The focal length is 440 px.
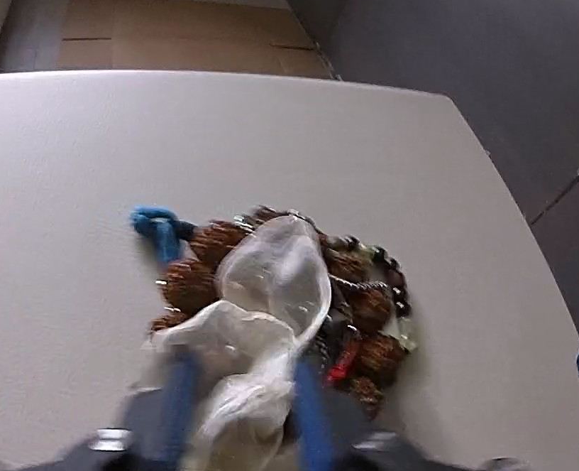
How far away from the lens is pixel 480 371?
18.5 cm

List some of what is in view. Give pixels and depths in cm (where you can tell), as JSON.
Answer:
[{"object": "white table", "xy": [10, 177], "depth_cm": 16.1}, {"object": "blue tassel", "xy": [155, 223], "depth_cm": 16.4}, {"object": "crumpled clear plastic bag", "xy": [272, 290]}]

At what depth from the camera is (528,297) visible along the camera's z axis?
0.724 ft

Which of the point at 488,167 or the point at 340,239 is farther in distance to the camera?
the point at 488,167

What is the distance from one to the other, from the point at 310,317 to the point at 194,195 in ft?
0.29

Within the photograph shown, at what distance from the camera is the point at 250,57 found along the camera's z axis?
1020mm

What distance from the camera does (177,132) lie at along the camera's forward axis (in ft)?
0.68

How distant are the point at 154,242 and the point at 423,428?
13.4 cm

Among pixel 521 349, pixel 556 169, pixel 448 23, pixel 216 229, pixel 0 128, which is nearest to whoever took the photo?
pixel 216 229

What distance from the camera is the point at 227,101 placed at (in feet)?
0.76

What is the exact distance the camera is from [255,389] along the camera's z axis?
10.6 cm

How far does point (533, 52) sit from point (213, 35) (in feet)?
2.56

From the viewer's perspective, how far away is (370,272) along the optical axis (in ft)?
0.64

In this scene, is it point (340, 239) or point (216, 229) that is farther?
point (340, 239)

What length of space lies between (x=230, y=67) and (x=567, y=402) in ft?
3.16

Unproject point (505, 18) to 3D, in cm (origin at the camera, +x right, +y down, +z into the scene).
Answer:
(35.9, -34.8, 58.4)

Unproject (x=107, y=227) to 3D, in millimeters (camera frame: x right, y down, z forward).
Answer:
(-73, -3, 165)

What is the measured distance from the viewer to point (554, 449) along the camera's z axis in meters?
0.17
